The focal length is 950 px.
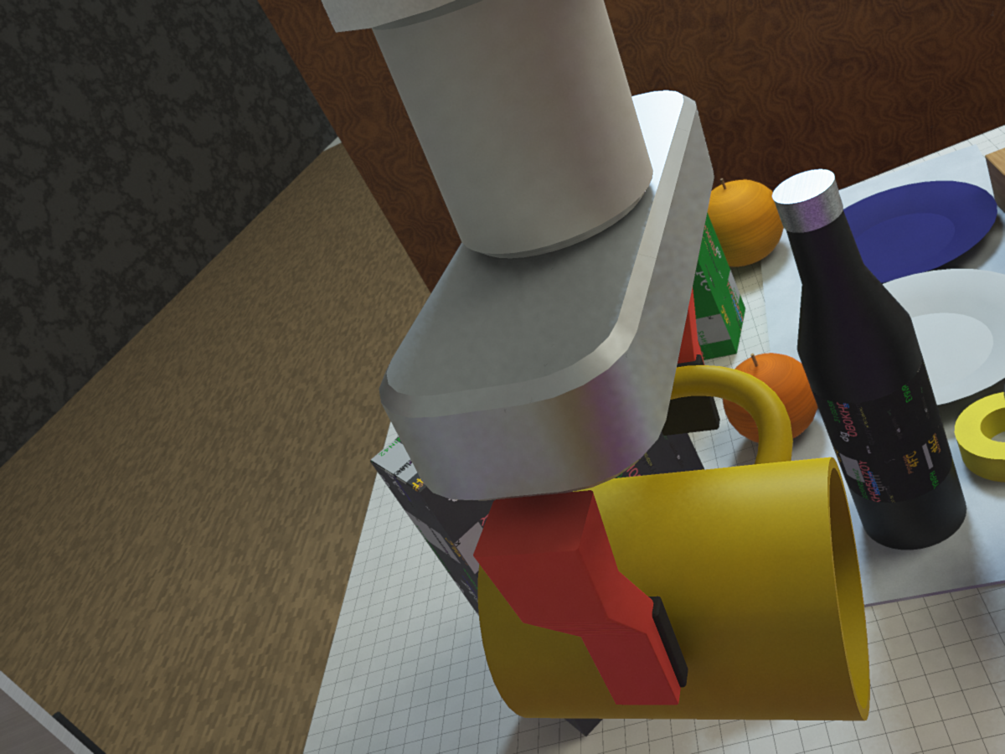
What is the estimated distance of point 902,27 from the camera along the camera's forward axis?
104.4 cm

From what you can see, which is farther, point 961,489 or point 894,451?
point 961,489

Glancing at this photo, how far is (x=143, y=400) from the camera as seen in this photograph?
3449 mm

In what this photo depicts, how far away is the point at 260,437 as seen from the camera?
2.749 meters

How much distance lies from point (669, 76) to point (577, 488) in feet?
3.261

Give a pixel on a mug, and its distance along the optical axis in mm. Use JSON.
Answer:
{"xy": [716, 586], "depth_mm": 242}

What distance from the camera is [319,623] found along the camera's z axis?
6.322 feet

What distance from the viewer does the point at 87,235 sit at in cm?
403.1

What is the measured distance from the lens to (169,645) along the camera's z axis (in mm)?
2113

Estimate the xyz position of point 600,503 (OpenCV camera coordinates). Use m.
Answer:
(0.028, 0.036, 0.271)

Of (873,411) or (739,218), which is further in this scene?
(739,218)

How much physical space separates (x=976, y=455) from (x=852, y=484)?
81mm

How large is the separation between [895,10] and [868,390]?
0.716 m

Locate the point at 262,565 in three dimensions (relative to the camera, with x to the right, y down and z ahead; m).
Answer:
(-0.555, 0.437, 2.198)

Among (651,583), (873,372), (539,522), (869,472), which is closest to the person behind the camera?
(539,522)

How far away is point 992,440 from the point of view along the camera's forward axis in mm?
568

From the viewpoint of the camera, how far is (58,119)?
13.102 feet

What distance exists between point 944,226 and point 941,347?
0.165 meters
